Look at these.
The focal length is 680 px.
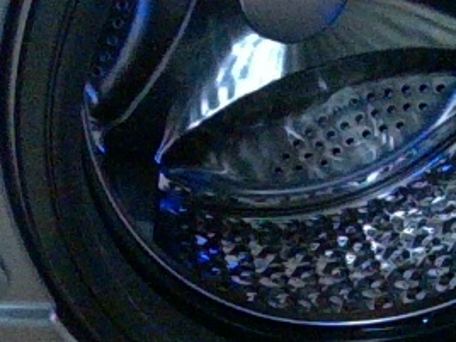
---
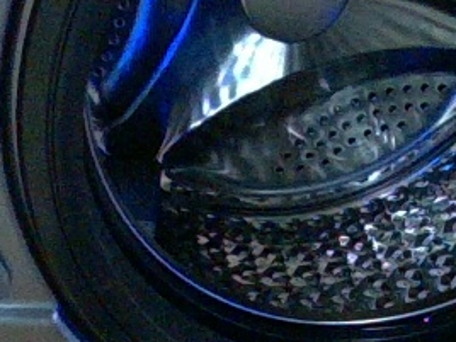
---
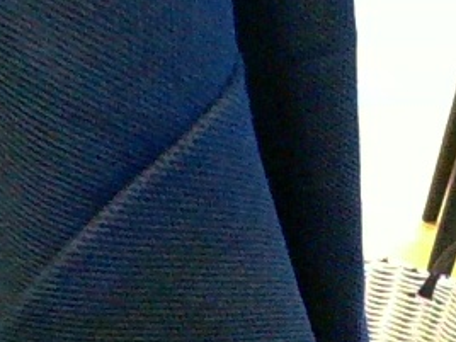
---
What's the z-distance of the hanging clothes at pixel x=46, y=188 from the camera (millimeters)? The distance between the lens and the hanging clothes at pixel x=46, y=188 is 79 millimetres.
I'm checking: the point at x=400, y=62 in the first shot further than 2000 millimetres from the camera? Nope.
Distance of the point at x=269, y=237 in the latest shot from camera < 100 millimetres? Yep.
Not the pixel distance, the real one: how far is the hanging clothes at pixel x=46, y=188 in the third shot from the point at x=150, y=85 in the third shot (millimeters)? Taking depth into account, the hanging clothes at pixel x=46, y=188 in the third shot and the point at x=150, y=85 in the third shot are 17 millimetres apart.
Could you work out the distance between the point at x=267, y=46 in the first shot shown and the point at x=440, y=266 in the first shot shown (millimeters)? In the real scene, the point at x=267, y=46 in the first shot shown and the point at x=440, y=266 in the first shot shown are separated by 313 millimetres, point to point.
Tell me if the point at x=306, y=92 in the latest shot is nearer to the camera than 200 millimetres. Yep.
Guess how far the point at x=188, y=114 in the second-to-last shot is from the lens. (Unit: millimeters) Judging by eye, the point at x=188, y=114 in the second-to-last shot is 789 millimetres from the camera.
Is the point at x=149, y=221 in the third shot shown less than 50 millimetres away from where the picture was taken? Nope.
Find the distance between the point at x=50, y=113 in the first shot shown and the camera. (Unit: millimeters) The range from the camera to the point at x=50, y=113 in the first shot shown is 286 millimetres.
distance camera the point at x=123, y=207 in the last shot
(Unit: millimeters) Looking through the camera, the point at x=123, y=207 in the last shot is about 77 millimetres away.
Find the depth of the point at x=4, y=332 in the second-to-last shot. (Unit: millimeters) Along the camera's viewing axis, the point at x=4, y=332 in the second-to-last shot is 333 millimetres out.
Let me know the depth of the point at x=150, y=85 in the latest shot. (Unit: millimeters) The point at x=150, y=85 in the latest shot lies at roughly 78 millimetres from the camera.
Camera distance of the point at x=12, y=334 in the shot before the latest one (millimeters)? The z-distance from the camera to the point at x=12, y=334 in the shot before the latest one is 334 millimetres.
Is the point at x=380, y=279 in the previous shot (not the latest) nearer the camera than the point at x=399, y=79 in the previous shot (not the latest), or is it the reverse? Of the two, the point at x=380, y=279 in the previous shot (not the latest) and the point at x=399, y=79 in the previous shot (not the latest), the one nearest the camera is the point at x=380, y=279 in the previous shot (not the latest).
